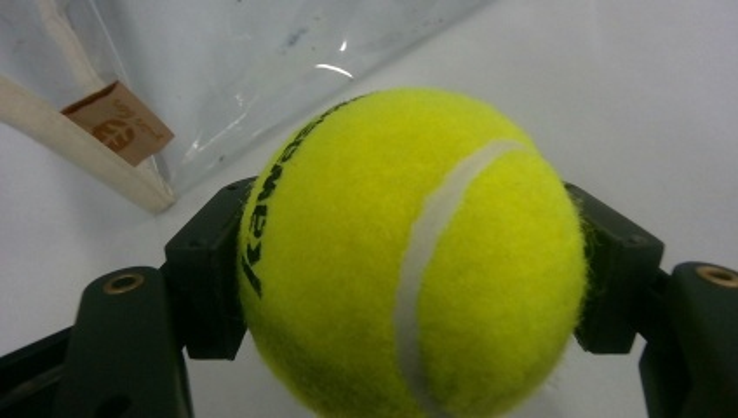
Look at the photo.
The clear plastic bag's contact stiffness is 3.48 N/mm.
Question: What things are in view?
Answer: Tennis ball, black gripper fingers, clear plastic bag with pale trim, brown tag

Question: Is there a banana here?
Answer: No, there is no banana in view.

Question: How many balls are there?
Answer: There is one ball.

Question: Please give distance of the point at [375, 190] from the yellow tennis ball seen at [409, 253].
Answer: approximately 1.1 centimetres

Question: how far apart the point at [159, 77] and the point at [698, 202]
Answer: approximately 23.2 centimetres

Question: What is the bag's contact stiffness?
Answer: 3.48 N/mm

